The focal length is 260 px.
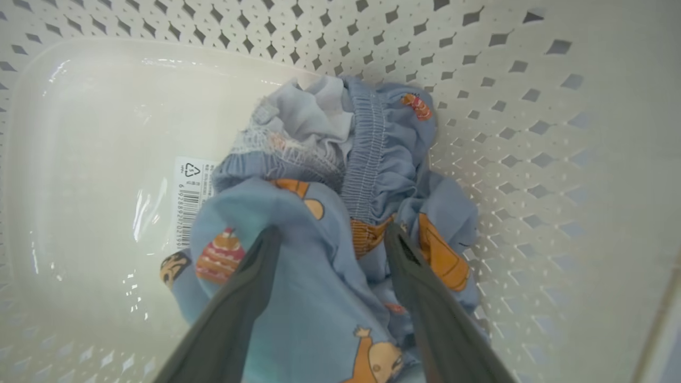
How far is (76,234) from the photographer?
0.138 metres

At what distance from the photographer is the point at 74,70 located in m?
0.122

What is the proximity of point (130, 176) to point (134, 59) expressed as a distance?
6.1cm

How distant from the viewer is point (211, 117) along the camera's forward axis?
13.8 centimetres

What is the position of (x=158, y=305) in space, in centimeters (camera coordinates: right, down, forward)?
(-10.7, 7.0, 14.9)

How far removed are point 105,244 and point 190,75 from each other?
0.105m

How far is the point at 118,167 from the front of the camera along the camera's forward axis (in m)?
0.136

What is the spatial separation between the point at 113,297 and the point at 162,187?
7.2 centimetres

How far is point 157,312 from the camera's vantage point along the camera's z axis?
0.149m

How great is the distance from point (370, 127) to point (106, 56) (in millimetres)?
137

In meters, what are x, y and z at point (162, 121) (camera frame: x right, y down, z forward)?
(-0.094, -0.034, 0.135)

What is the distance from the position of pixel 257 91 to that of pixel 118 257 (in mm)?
122

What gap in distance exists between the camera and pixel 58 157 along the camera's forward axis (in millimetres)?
131

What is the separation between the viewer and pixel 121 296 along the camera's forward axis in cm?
14.6

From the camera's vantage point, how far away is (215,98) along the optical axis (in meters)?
0.137

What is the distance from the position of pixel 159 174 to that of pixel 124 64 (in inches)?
2.27

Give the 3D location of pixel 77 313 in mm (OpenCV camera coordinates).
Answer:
(-152, 74, 142)

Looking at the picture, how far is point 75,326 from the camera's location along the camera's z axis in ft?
0.466
